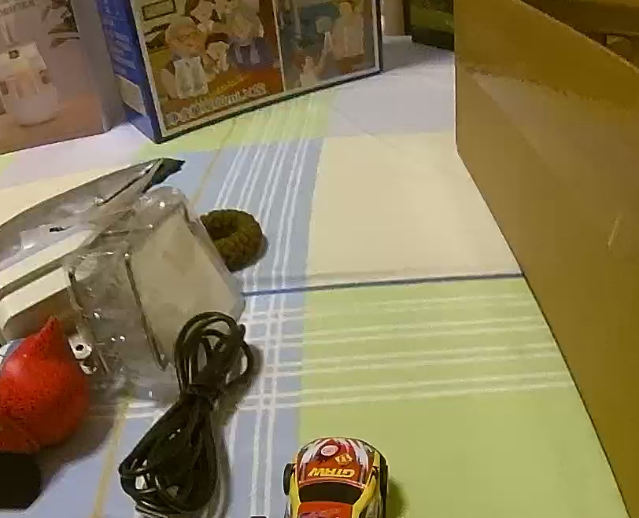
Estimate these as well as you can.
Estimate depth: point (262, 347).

The camera is 26.0 cm from point (262, 347).

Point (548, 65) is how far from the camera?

Close to 20.7 cm.

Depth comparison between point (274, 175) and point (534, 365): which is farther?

point (274, 175)

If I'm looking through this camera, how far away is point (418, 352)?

It's about 24.8 cm away.

